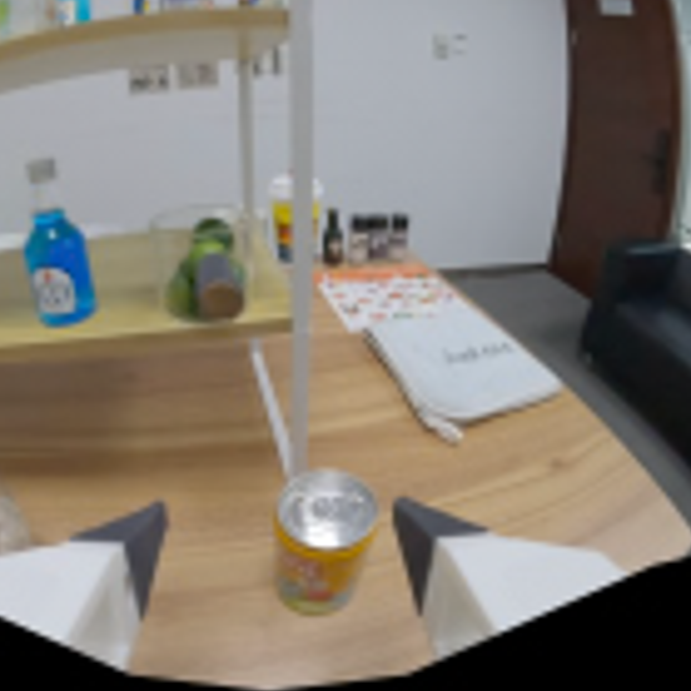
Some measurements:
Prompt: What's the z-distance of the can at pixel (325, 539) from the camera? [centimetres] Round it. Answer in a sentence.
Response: The can at pixel (325, 539) appears at a camera distance of 20 centimetres.

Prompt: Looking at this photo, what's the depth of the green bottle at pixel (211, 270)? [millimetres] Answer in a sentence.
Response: In camera coordinates, the green bottle at pixel (211, 270) has a depth of 190 millimetres.

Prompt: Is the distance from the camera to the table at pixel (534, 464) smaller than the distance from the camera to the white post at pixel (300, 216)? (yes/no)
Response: No.

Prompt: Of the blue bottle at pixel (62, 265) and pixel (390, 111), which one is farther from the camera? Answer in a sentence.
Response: Of pixel (390, 111) and the blue bottle at pixel (62, 265), the one farther from the camera is pixel (390, 111).

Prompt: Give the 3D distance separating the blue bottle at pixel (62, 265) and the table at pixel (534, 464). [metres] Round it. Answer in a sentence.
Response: Between the blue bottle at pixel (62, 265) and the table at pixel (534, 464), the distance is 0.41 metres.

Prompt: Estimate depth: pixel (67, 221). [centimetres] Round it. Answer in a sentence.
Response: The z-distance from the camera to pixel (67, 221) is 20 centimetres.

